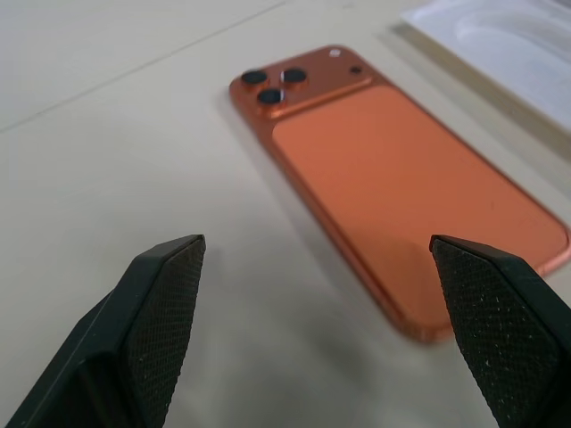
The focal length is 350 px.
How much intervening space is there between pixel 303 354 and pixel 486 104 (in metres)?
0.154

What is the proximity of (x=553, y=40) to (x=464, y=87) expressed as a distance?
6.4 cm

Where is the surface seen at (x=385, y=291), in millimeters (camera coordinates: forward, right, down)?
(108, 31, 23)

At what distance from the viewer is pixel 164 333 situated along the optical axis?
0.071m

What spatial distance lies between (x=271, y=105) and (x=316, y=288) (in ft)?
0.291

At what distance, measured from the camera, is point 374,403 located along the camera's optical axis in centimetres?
9.6

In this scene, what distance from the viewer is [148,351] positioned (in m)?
0.064

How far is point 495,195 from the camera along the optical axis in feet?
0.424

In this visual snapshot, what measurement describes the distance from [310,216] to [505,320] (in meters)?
0.079

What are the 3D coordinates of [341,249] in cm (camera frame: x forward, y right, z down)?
(12.1, 1.9, 1.2)

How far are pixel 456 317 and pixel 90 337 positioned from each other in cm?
8.1

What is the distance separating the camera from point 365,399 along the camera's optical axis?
9.7 centimetres

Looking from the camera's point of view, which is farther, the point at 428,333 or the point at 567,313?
the point at 428,333

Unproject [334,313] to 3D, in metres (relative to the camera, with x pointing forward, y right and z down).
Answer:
(0.112, 0.015, 0.031)

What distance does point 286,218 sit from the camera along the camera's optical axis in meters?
0.137

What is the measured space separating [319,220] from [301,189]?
0.017 metres

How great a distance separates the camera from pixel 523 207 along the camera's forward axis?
0.412 feet

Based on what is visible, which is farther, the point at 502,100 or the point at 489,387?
the point at 502,100

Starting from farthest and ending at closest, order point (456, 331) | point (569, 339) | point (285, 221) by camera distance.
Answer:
point (285, 221), point (456, 331), point (569, 339)

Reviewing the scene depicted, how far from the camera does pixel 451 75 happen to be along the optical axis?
19.1 cm

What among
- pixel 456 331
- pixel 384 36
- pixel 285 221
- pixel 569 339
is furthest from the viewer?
pixel 384 36

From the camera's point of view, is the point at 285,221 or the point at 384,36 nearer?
the point at 285,221

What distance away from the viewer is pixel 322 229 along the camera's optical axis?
131 millimetres
